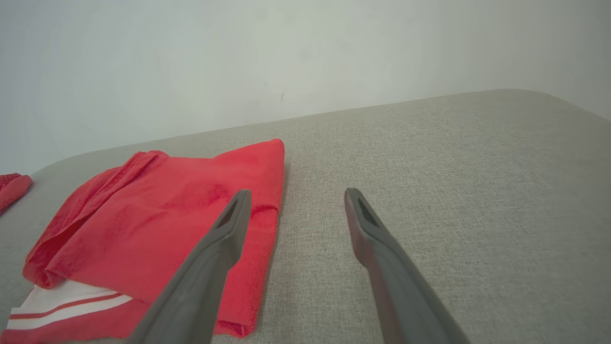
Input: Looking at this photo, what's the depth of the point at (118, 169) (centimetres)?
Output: roughly 25.4cm
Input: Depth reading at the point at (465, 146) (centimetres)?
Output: roughly 24.7cm
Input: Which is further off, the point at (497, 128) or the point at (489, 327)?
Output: the point at (497, 128)
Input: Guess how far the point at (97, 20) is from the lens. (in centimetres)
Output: roughly 49.3cm
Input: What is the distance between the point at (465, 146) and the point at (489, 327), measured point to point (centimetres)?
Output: roughly 18.4cm
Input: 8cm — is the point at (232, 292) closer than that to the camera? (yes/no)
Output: no
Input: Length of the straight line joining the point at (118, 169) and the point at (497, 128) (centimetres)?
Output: roughly 43.2cm
